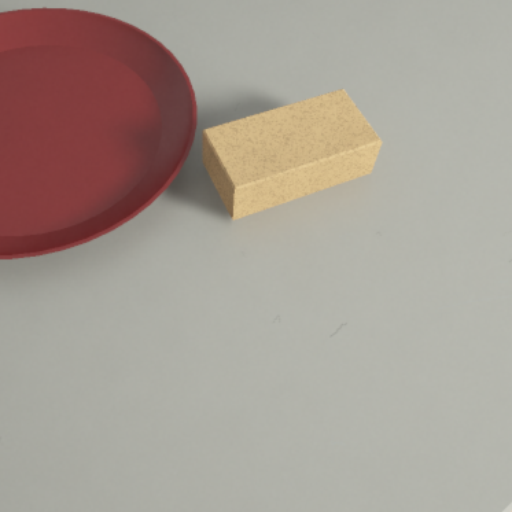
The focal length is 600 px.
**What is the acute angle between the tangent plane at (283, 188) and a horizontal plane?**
approximately 90°

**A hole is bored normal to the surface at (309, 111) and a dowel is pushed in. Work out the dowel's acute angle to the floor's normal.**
approximately 0°

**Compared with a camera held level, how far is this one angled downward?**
approximately 60°

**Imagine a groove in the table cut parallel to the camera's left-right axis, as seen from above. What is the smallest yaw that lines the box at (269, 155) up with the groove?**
approximately 25°

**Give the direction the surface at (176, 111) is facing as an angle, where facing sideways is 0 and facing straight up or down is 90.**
approximately 58°

